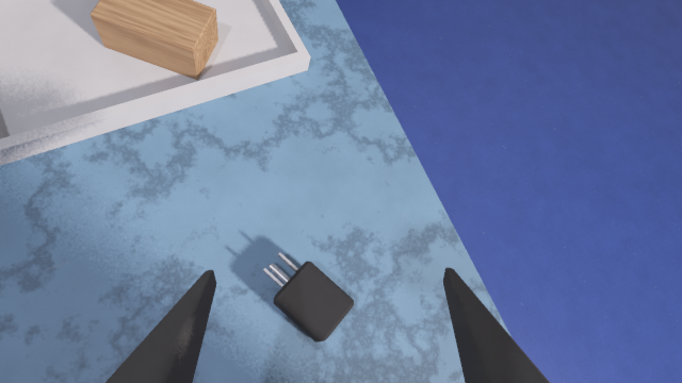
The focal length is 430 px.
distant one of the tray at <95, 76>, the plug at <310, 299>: the tray
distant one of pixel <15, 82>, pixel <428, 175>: pixel <428, 175>
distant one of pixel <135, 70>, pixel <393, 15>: pixel <393, 15>
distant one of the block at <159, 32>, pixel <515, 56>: pixel <515, 56>
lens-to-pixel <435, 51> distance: 124.2cm
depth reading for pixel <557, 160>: 119.5cm
